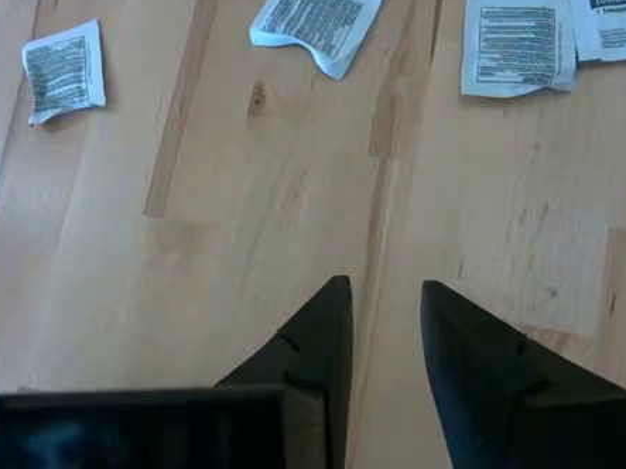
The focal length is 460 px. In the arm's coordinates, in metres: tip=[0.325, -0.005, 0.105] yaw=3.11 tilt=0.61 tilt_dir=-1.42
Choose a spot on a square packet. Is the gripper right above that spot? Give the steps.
Square packet: at (519, 60)
Spot straight below the gripper: (401, 315)
Error right in the image ≈ 0.058 m
Error up in the image ≈ 0.116 m
Image right, in the arm's axes = (cos(yaw), sin(yaw)) = (cos(3.11), sin(3.11)) = (-1.000, 0.032)
Image up, in the arm's axes = (-sin(yaw), cos(yaw)) = (-0.032, -1.000)
Move = error right × image right + error up × image up = 0.058 × (-1.000, 0.032) + 0.116 × (-0.032, -1.000) = (-0.062, -0.114) m
New position = tip + move = (0.325, -0.005) + (-0.062, -0.114) = (0.263, -0.119) m
Length of the move = √((-0.062)² + (-0.114)²) = 0.130 m
Lined up (within 0.02 m)? 0.130 ≥ 0.02, so no
